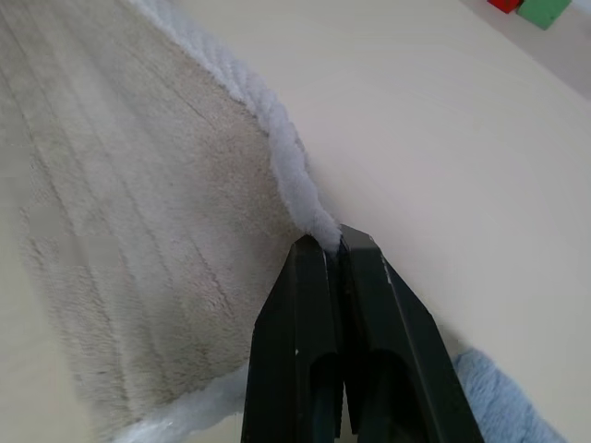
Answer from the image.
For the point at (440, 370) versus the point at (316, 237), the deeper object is the point at (316, 237).
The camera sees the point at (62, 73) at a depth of 17.4 cm.
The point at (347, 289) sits 6.8 cm from the camera.
